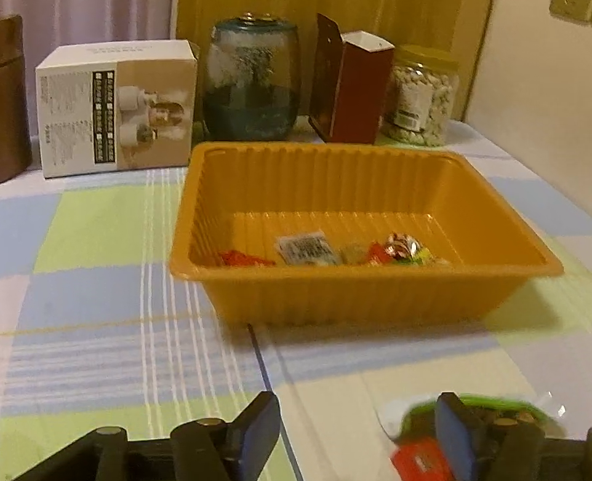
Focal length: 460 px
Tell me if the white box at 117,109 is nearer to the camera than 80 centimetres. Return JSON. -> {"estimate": true}
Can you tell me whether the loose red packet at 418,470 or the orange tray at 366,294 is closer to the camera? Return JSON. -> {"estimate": "loose red packet"}
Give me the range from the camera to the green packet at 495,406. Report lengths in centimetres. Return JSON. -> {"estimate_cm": 22.3}
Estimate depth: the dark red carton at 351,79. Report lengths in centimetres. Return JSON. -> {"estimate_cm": 54.9}
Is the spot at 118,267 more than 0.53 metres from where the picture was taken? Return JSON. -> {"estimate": false}
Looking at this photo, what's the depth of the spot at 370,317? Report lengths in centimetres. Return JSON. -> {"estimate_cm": 31.7}
